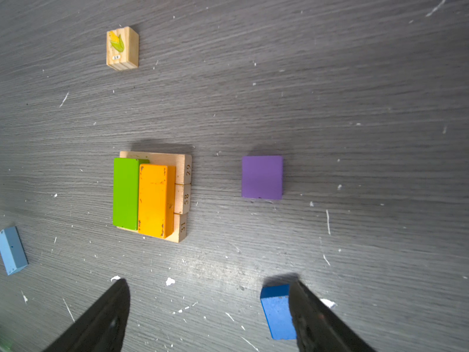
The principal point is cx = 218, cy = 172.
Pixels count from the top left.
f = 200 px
What is the vector from the point where the gripper's fingertips close together to the tan bars? Camera axes: x right, y down, z forward. Unit: cm.
=> [-2.2, -3.3, 8.0]
